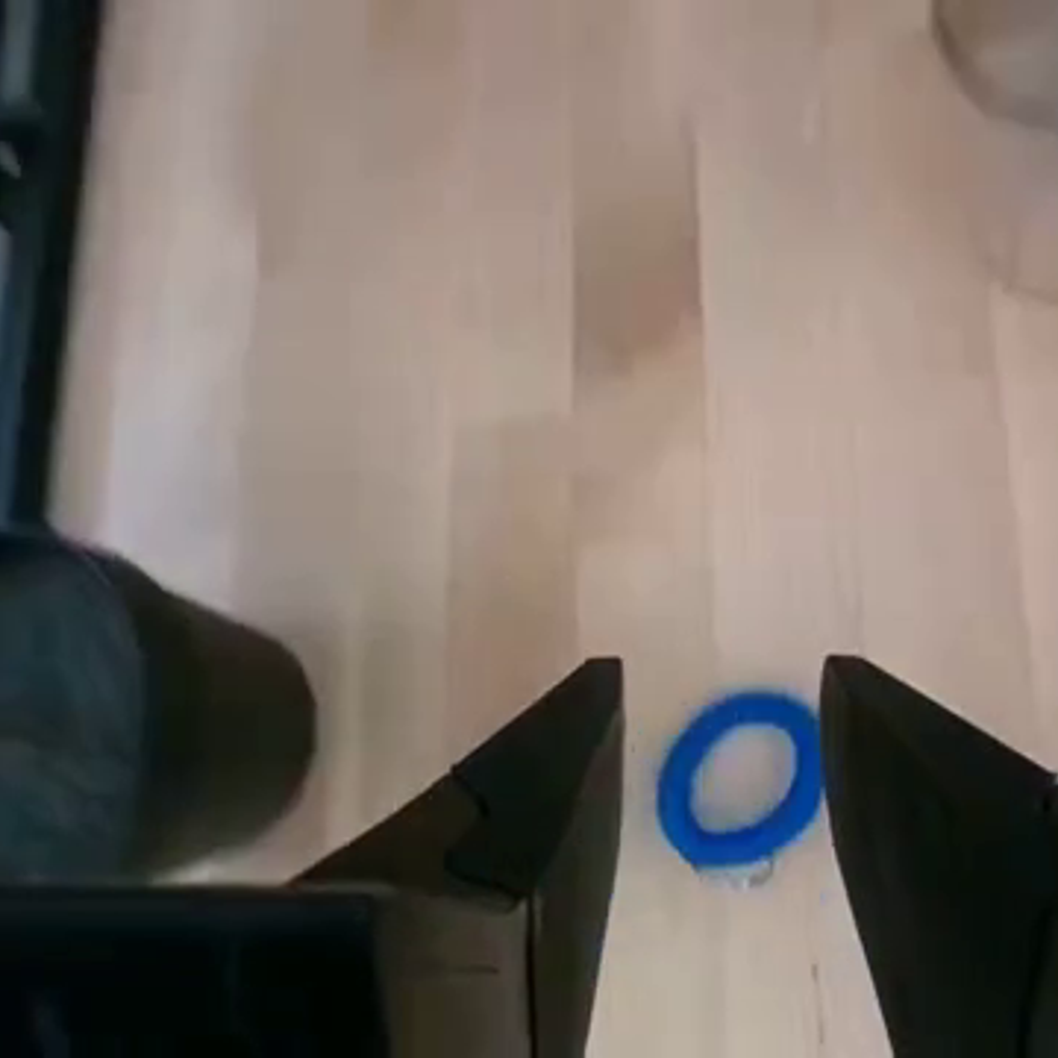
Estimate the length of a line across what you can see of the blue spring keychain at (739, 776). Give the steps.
Real size: about 5.1 cm
Opposite edges: (739, 692), (739, 868)
Size in the image = 868 - 692 = 176 px
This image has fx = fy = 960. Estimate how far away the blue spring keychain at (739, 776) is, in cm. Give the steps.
Distance from the camera = focal length * real size / size in the image = 960 * 5.1 / 176 = 27.8 cm
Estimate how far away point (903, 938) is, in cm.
8.2
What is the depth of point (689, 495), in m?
0.315
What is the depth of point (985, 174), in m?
0.305
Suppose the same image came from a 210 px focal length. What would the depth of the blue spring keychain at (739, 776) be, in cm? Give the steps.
Distance from the camera = focal length * real size / size in the image = 210 * 5.1 / 176 = 6.1 cm
